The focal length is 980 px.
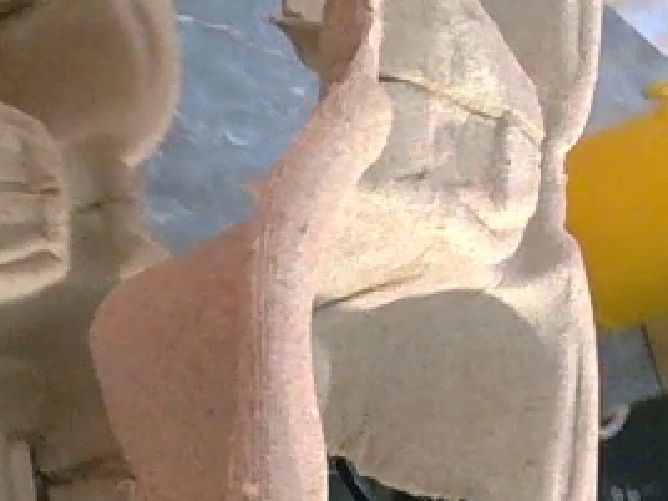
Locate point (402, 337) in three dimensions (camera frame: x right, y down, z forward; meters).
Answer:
(0.010, 0.013, 0.146)

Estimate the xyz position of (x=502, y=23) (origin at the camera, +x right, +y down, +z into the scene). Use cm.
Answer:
(2.4, -3.2, 14.8)

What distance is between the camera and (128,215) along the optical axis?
0.670ft

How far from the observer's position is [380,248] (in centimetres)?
12.4

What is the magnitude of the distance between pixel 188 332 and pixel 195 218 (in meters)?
0.210

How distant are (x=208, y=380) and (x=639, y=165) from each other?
35.2cm

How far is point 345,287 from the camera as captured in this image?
126 mm

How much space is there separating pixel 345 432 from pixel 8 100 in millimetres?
128

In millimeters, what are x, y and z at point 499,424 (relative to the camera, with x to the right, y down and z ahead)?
(26, 28, 156)

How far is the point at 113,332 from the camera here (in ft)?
0.380

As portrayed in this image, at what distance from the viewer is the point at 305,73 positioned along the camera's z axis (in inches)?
14.78

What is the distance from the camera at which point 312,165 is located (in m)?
0.091

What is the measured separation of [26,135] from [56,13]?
0.049 metres

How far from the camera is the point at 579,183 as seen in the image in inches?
17.43

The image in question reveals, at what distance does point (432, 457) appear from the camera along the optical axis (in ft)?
0.502

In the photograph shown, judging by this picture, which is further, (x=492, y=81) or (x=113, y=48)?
(x=113, y=48)

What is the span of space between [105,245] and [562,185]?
0.096m

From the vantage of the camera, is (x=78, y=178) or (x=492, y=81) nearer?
(x=492, y=81)

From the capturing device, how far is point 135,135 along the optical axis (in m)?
0.209
